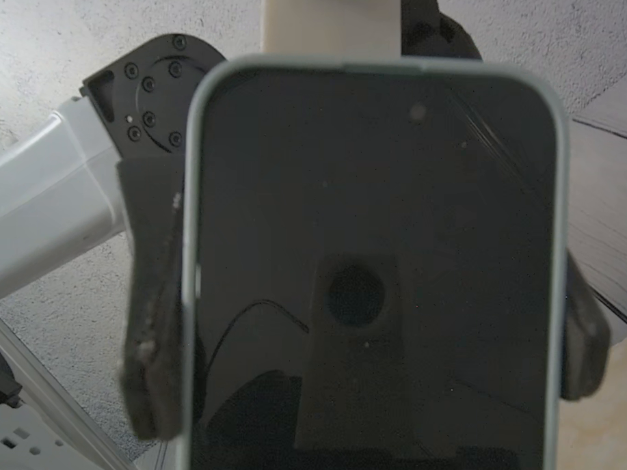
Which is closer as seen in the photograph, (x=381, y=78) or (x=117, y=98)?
(x=381, y=78)

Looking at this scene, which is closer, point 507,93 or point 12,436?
point 507,93

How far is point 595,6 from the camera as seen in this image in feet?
2.435

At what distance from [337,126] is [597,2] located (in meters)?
0.876

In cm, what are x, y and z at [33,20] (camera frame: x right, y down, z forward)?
(-38.5, -27.4, 71.7)

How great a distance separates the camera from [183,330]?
0.078 metres

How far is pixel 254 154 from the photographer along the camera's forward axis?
0.076 meters

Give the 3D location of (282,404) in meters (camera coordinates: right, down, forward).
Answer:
(-0.005, 0.027, 0.078)

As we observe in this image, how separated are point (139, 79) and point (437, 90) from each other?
18.8 centimetres

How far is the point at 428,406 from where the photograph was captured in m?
0.076

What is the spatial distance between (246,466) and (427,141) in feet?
0.196

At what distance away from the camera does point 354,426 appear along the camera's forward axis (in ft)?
0.252

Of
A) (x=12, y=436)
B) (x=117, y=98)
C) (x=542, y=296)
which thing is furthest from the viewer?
(x=12, y=436)

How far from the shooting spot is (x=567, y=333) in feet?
0.241

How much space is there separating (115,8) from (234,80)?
74.1 centimetres

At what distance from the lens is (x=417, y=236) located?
0.246 ft

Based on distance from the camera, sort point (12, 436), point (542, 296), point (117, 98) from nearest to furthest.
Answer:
point (542, 296), point (117, 98), point (12, 436)

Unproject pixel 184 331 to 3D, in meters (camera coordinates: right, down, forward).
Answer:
(-0.021, 0.015, 0.078)

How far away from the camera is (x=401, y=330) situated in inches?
2.99

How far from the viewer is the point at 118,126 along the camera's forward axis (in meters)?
0.230

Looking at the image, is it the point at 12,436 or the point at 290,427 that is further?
the point at 12,436

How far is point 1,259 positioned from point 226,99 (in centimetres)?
21.7
